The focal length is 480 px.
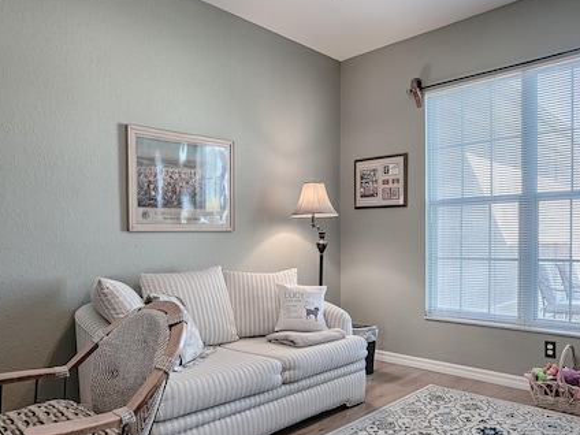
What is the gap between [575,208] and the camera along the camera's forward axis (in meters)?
3.27

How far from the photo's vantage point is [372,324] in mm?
4421

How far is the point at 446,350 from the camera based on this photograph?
3.86m

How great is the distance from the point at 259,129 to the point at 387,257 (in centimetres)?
160

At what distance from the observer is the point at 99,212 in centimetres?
305

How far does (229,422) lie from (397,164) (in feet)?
8.88

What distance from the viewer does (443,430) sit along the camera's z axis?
2655 millimetres

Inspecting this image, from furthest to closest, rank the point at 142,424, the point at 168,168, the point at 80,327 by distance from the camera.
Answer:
1. the point at 168,168
2. the point at 80,327
3. the point at 142,424

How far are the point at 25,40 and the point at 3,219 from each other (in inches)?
39.2

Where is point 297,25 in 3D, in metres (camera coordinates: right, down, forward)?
(0.07, -1.54, 4.01)

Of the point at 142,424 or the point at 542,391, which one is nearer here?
the point at 142,424

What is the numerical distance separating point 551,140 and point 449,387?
195 cm

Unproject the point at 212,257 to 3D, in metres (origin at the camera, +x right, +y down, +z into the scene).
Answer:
(-0.58, 0.31, 3.65)

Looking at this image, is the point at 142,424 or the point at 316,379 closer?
the point at 142,424

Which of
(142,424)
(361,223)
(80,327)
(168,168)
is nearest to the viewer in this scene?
(142,424)

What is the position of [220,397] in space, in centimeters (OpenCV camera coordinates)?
(-34, 89, 233)

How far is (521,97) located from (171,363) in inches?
128

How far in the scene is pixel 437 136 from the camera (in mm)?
4077

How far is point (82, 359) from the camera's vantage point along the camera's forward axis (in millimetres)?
1923

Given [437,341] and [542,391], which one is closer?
[542,391]

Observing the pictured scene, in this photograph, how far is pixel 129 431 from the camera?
1.44 metres

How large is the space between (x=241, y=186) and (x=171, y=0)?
1.37 metres

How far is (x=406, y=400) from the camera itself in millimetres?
3178
